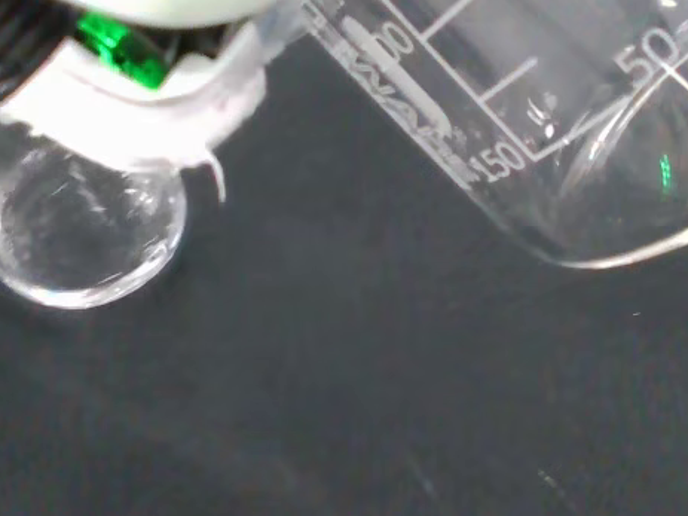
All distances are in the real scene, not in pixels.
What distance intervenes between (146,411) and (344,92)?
0.437 ft

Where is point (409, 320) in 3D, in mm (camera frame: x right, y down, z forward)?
(21, 20, 284)

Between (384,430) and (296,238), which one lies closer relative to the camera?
(384,430)

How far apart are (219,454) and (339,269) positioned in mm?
71

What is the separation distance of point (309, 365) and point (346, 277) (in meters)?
0.033

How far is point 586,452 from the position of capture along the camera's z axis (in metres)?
0.261

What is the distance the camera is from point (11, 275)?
29.3 centimetres

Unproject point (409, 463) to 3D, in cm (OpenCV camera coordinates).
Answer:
(1.9, 6.0, 26.1)

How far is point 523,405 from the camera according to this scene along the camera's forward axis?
26.9 cm

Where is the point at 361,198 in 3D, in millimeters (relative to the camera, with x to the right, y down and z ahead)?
(6, -20, 306)

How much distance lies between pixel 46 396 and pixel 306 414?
7.8cm

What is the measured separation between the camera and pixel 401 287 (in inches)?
11.39

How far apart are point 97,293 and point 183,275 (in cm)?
2.7

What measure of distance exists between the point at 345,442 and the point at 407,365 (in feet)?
0.102

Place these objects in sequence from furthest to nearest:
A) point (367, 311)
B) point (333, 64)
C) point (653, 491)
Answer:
point (333, 64)
point (367, 311)
point (653, 491)

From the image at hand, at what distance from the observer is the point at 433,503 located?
10.03 inches

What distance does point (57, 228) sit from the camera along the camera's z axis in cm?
30.0

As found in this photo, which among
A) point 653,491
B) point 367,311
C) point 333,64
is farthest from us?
point 333,64

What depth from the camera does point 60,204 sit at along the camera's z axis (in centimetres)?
30.4

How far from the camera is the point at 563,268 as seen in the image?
291 millimetres

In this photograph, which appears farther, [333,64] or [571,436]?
[333,64]

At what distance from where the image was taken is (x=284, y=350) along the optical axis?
27.9 centimetres

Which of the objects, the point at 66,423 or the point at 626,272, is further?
the point at 626,272
